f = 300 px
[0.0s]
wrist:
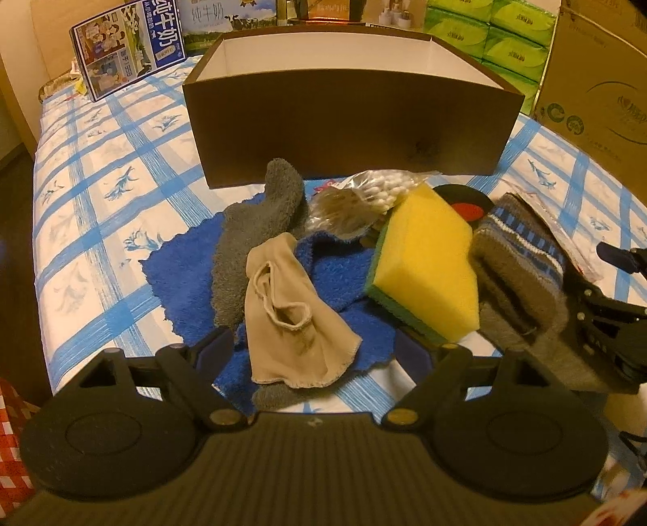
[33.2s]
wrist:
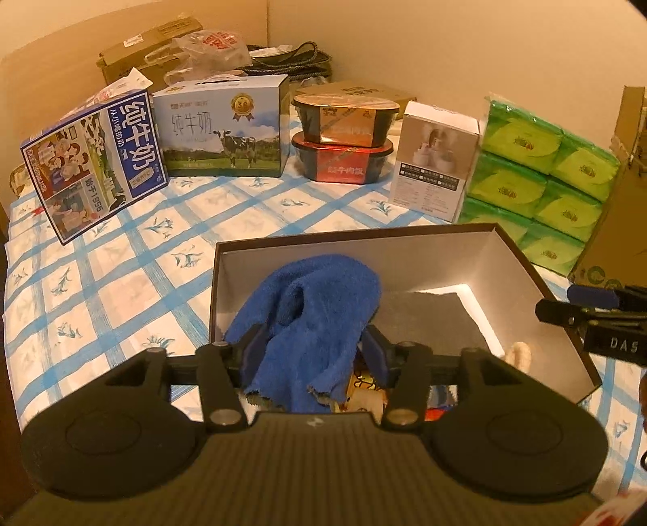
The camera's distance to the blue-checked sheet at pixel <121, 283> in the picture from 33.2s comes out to 39.4 cm.
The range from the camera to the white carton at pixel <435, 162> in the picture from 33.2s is 47.5 cm.
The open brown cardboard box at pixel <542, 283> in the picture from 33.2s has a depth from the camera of 26.7 cm.
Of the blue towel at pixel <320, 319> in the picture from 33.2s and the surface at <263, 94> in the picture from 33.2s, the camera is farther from the surface at <263, 94> in the picture from 33.2s.
